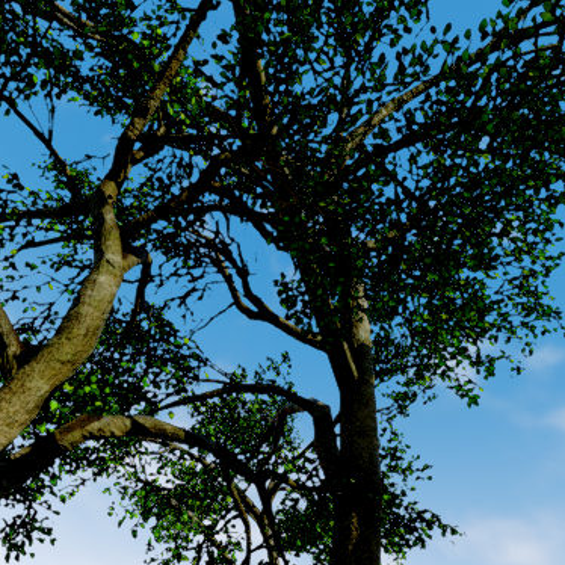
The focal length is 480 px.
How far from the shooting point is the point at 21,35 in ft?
24.6

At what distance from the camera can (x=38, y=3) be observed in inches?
130

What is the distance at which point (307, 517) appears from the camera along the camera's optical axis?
8.83 m

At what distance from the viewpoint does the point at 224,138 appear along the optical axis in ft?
20.9

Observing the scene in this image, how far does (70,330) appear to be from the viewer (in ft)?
12.9

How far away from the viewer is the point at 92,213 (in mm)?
5559

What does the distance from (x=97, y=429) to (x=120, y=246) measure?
1998mm

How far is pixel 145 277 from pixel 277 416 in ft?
25.3

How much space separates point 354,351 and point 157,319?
4.58 m

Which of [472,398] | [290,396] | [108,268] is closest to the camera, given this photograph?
[108,268]

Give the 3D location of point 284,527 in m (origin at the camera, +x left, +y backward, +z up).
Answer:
(-0.02, -9.43, -4.96)

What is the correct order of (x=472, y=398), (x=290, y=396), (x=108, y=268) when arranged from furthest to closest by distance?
(x=472, y=398), (x=290, y=396), (x=108, y=268)

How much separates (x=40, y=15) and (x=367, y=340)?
8.07 metres

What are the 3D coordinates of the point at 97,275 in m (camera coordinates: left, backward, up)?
(1.80, -4.53, 0.05)

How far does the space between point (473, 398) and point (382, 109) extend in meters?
9.16

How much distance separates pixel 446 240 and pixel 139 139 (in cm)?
1076

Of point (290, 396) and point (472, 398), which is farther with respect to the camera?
point (472, 398)

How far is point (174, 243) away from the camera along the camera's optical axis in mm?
8644

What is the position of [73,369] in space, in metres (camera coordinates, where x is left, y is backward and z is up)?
(1.74, -3.82, -0.73)

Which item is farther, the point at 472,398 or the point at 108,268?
the point at 472,398

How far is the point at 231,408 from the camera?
1385 inches

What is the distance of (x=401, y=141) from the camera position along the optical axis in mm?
9175
